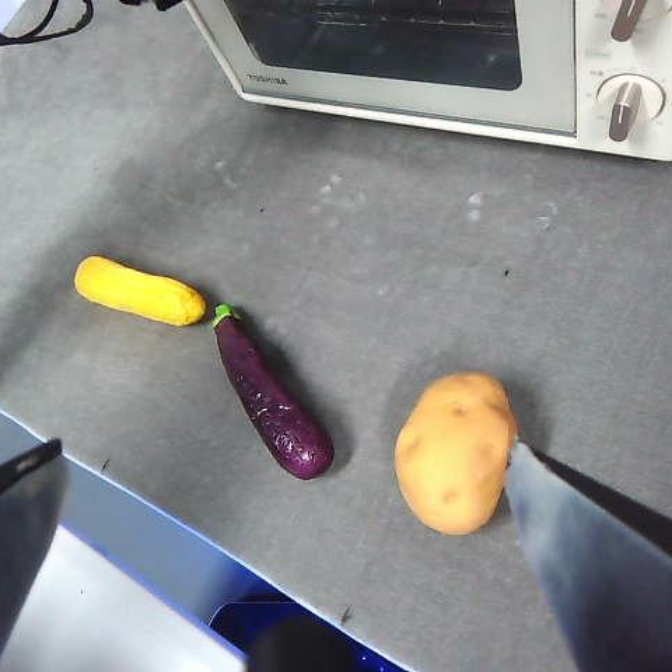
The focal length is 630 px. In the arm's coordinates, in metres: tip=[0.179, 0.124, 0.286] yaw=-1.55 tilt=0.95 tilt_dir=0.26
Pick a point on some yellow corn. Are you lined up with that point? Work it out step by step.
Yellow corn: pixel (140, 290)
Going straight down, the gripper lands at: (442, 619)
Gap right in the image: about -0.209 m
Gap up in the image: about 0.248 m
Image right, in the arm's axes = (cos(yaw), sin(yaw)) = (cos(-1.55), sin(-1.55)) = (0.021, -1.000)
Image up, in the arm's axes = (-sin(yaw), cos(yaw)) = (1.000, 0.021)
Move = gap right * image right + gap up * image up = -0.209 * (0.021, -1.000) + 0.248 * (1.000, 0.021) = (0.244, 0.214) m
Goal = tip + move = (0.179, 0.124) + (0.244, 0.214) = (0.423, 0.338) m
Distance to move = sqrt(0.244^2 + 0.214^2) = 0.325 m
Lined up (within 0.02 m)? 0.325 >= 0.02, so no
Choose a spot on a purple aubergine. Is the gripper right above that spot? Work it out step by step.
Purple aubergine: pixel (272, 399)
Going straight down, the gripper lands at: (442, 619)
Gap right in the image: about -0.091 m
Gap up in the image: about 0.132 m
Image right, in the arm's axes = (cos(yaw), sin(yaw)) = (cos(-1.55), sin(-1.55)) = (0.021, -1.000)
Image up, in the arm's axes = (-sin(yaw), cos(yaw)) = (1.000, 0.021)
Move = gap right * image right + gap up * image up = -0.091 * (0.021, -1.000) + 0.132 * (1.000, 0.021) = (0.130, 0.094) m
Goal = tip + move = (0.179, 0.124) + (0.130, 0.094) = (0.309, 0.218) m
Distance to move = sqrt(0.130^2 + 0.094^2) = 0.160 m
Lined up (within 0.02 m)? 0.160 >= 0.02, so no
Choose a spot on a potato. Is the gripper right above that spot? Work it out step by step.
Potato: pixel (457, 451)
Going straight down, the gripper lands at: (442, 619)
Gap right in the image: about 0.025 m
Gap up in the image: about 0.076 m
Image right, in the arm's axes = (cos(yaw), sin(yaw)) = (cos(-1.55), sin(-1.55)) = (0.021, -1.000)
Image up, in the arm's axes = (-sin(yaw), cos(yaw)) = (1.000, 0.021)
Move = gap right * image right + gap up * image up = 0.025 * (0.021, -1.000) + 0.076 * (1.000, 0.021) = (0.077, -0.023) m
Goal = tip + move = (0.179, 0.124) + (0.077, -0.023) = (0.256, 0.101) m
Distance to move = sqrt(0.077^2 + (-0.023)^2) = 0.080 m
Lined up (within 0.02 m)? 0.080 >= 0.02, so no
